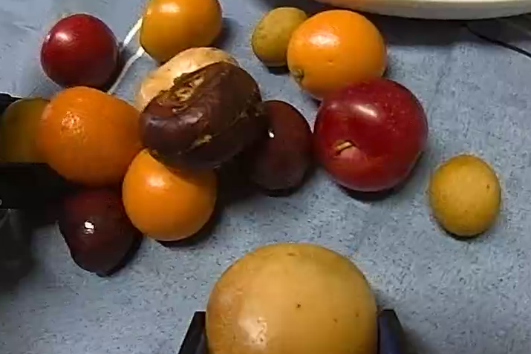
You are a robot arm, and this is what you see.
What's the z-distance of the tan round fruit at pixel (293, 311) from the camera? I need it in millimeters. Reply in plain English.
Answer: The tan round fruit at pixel (293, 311) is at a depth of 103 mm.
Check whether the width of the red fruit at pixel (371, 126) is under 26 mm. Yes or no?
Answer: no
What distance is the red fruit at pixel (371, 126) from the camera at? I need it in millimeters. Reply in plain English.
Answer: The red fruit at pixel (371, 126) appears at a camera distance of 141 mm.
